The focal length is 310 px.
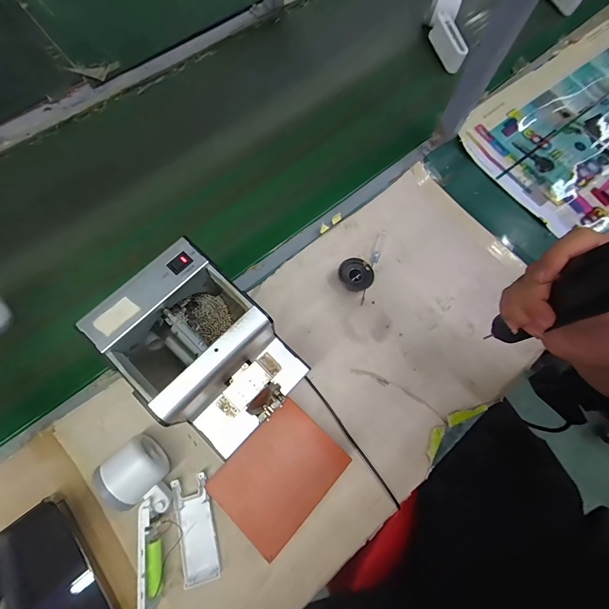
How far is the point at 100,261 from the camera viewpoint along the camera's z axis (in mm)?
690

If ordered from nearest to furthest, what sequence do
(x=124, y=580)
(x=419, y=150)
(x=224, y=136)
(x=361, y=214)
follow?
(x=124, y=580), (x=361, y=214), (x=419, y=150), (x=224, y=136)

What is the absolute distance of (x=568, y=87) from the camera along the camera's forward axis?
2.269 feet

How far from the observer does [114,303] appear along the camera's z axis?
27.6 centimetres

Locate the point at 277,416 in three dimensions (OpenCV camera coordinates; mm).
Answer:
(-32, 131, 362)

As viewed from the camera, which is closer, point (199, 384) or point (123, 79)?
point (199, 384)

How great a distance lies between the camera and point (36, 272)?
2.058ft

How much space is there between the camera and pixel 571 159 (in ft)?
1.858

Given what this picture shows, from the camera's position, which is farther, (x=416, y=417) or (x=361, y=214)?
(x=361, y=214)

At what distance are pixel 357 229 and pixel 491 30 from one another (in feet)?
0.991

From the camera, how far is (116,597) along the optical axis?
33.4cm

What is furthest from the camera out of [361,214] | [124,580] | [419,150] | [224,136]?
[224,136]

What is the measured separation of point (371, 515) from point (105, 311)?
14.26 inches

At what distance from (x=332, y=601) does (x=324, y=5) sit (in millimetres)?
1140

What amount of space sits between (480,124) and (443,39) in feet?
0.770

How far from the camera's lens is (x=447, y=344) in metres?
0.437

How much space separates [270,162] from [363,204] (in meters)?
0.252

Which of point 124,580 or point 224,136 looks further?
point 224,136

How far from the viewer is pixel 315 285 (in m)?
0.452

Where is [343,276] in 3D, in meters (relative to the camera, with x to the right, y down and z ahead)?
(0.055, -0.039, 0.435)

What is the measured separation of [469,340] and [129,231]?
71.8 cm

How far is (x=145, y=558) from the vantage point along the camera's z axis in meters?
0.317

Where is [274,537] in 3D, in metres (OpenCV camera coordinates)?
(-0.032, 0.243, 0.323)
